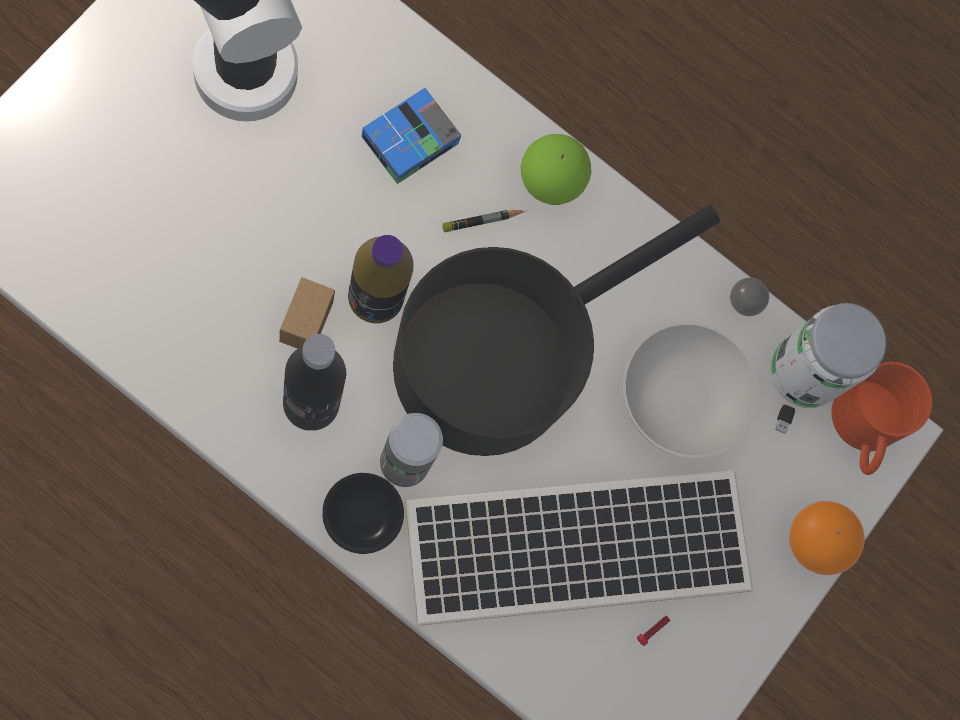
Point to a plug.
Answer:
(785, 418)

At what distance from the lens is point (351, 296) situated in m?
1.732

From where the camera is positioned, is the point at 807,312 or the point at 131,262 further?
the point at 807,312

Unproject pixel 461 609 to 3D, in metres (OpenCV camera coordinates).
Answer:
(-0.019, 0.257, 1.689)

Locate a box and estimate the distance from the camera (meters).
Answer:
[306, 313], 1.704 meters

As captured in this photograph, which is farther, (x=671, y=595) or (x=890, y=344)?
(x=890, y=344)

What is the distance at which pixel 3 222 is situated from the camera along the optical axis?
1738 mm

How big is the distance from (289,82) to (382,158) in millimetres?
130

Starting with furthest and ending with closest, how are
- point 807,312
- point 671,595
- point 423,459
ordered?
1. point 807,312
2. point 671,595
3. point 423,459

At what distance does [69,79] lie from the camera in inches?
70.31

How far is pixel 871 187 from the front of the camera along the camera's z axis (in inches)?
113.36

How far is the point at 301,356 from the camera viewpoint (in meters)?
1.565

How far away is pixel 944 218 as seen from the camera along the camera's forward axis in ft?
9.460

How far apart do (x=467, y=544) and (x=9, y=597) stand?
3.604ft

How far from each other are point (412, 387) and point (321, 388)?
0.341 feet

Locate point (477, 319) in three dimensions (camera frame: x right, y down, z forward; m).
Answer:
(-0.003, -0.044, 1.776)

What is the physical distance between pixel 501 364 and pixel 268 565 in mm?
947

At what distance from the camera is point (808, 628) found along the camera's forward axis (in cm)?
267.4

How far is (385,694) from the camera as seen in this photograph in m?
2.560
